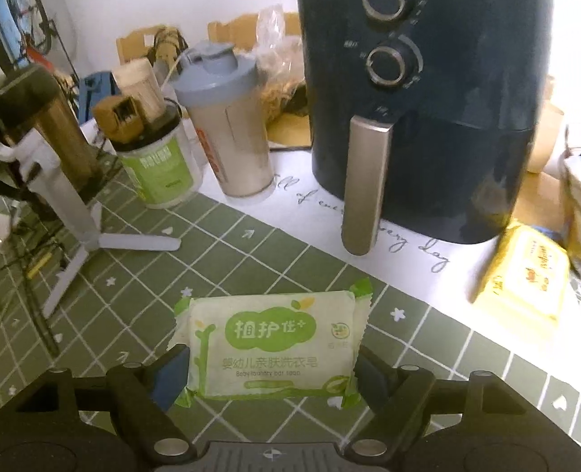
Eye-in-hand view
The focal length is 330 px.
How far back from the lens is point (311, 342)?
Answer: It's about 127 millimeters away.
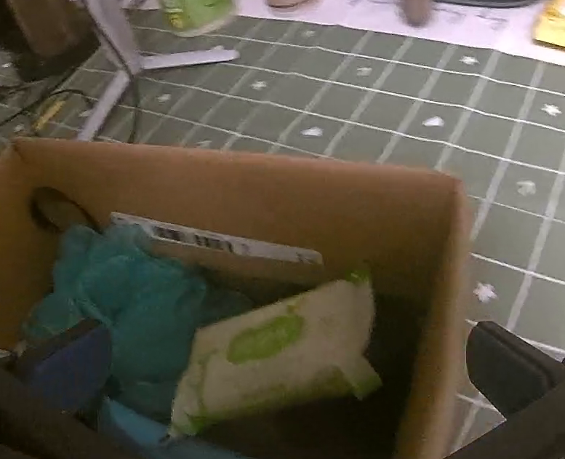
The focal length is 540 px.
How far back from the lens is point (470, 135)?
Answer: It's about 440 millimeters away.
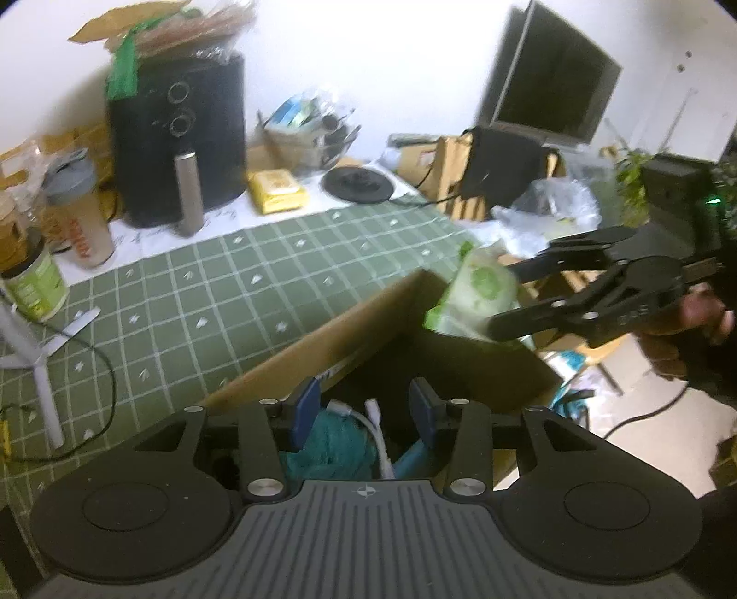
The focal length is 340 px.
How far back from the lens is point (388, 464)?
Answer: It's about 275 millimeters away.
